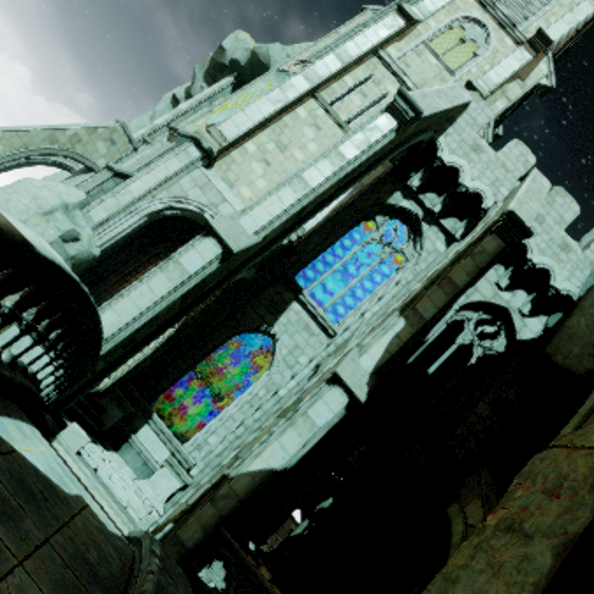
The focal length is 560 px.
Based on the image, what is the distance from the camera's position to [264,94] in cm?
1986

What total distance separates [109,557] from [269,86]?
59.3 ft

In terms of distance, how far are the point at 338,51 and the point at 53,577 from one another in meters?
20.4

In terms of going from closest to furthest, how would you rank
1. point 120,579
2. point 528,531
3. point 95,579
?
point 528,531
point 95,579
point 120,579

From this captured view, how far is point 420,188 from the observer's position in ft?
67.6

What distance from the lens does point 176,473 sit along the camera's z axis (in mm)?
16178

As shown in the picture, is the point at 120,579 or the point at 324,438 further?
the point at 324,438

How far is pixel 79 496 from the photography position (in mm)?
7176

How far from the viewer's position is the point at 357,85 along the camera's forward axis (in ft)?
71.1

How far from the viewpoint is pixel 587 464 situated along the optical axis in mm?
2979

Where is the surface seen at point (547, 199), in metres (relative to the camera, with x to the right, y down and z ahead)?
(9.21, -3.67, 20.55)

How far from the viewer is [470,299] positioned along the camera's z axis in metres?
19.9

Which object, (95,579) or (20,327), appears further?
(20,327)

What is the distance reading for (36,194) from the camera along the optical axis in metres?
16.6

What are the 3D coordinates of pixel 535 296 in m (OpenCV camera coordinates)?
(8.56, -0.11, 20.21)

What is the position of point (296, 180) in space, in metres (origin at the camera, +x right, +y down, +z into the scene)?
(-0.03, -2.88, 13.56)

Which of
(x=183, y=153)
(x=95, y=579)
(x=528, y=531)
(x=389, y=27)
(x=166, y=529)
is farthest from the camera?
(x=389, y=27)

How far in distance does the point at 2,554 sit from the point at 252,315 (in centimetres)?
1439

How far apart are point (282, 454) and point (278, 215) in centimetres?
543

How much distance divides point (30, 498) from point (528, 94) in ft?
86.0

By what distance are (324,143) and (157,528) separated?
14032mm

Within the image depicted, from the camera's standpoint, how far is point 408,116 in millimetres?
14422
